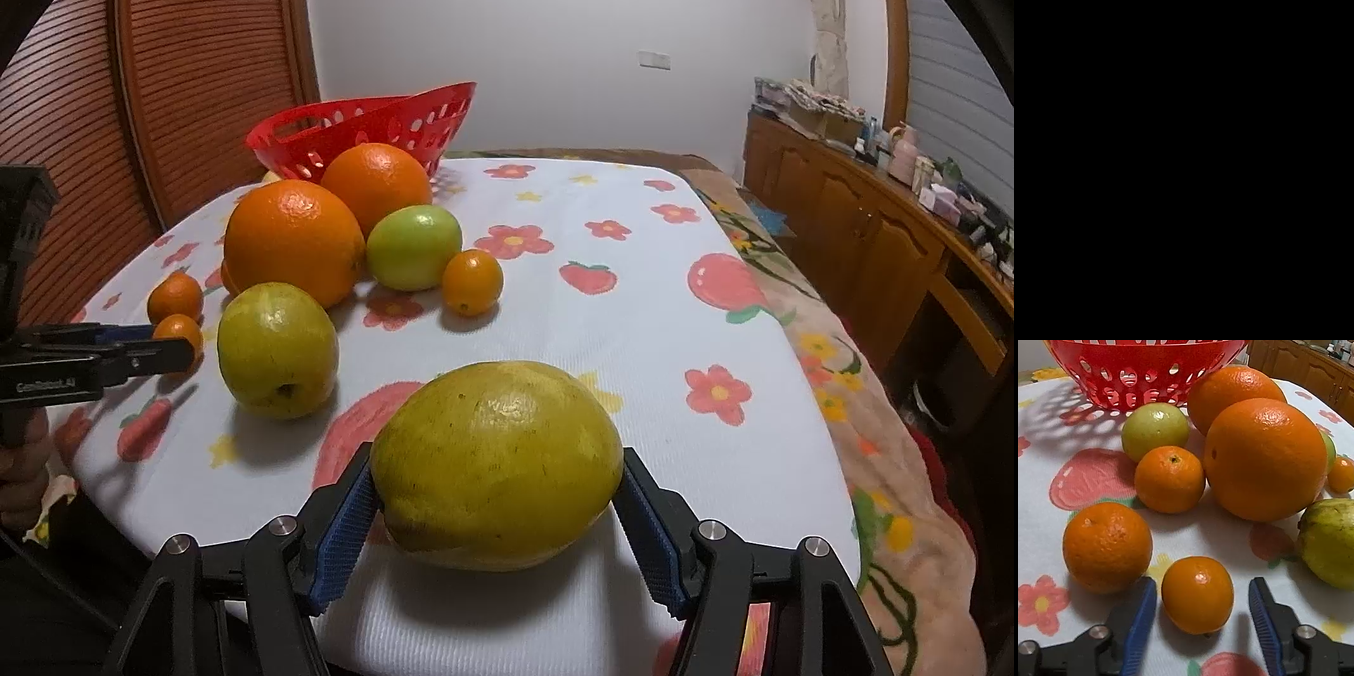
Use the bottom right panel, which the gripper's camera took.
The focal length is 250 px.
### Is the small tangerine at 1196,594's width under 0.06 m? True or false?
True

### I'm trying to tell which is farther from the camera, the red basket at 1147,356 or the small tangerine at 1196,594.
The farther one is the red basket.

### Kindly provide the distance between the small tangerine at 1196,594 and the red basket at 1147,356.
Approximately 7.0 in.

